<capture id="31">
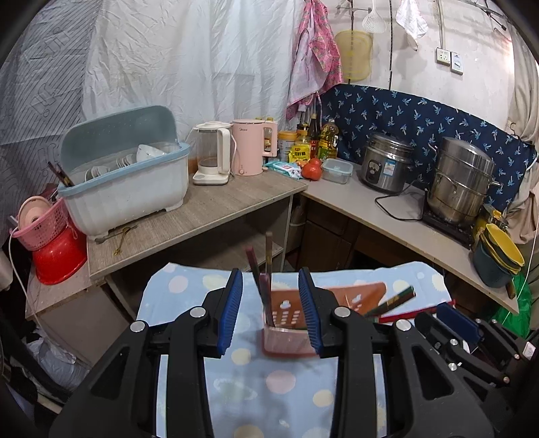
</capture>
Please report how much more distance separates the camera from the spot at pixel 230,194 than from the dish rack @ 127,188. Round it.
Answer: Approximately 27 cm
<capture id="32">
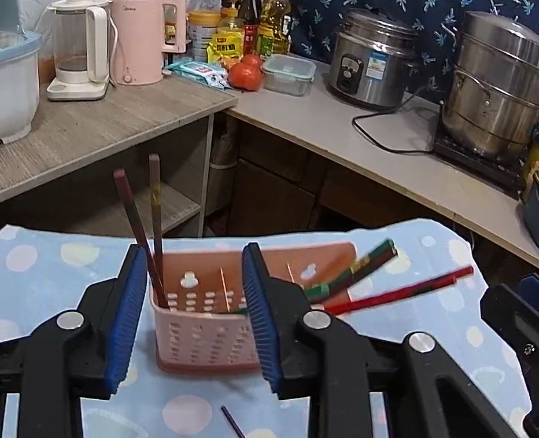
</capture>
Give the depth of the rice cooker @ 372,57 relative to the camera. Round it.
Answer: Approximately 87 cm
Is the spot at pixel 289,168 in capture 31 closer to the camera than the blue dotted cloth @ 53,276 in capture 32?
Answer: Nope
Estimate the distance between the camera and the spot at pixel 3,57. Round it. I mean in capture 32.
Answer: Approximately 39 cm
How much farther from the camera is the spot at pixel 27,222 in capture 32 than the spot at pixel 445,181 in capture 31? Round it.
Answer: 23 cm
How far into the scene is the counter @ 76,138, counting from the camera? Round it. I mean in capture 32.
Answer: Approximately 57 cm
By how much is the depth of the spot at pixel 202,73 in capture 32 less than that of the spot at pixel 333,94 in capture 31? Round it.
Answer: 23 cm
